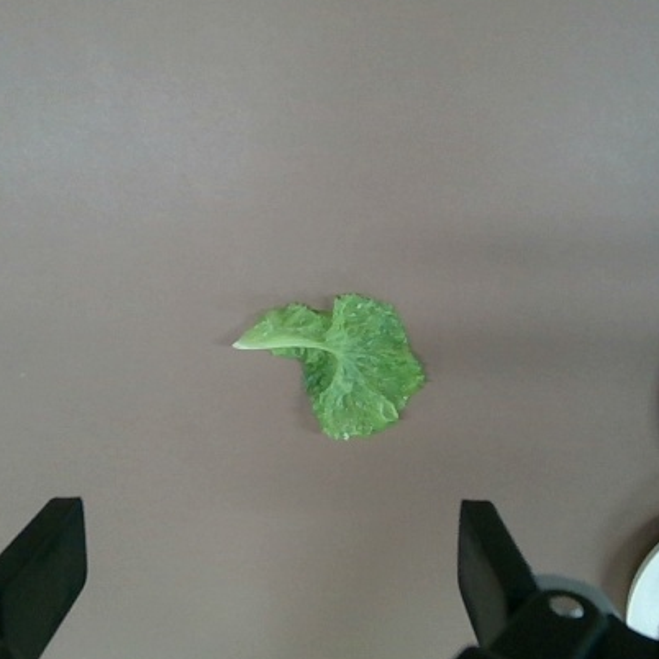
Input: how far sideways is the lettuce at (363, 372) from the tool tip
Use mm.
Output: right 56
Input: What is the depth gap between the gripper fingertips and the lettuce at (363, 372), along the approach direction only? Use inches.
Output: 16.4
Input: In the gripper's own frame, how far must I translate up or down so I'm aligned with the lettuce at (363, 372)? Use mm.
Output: down 43
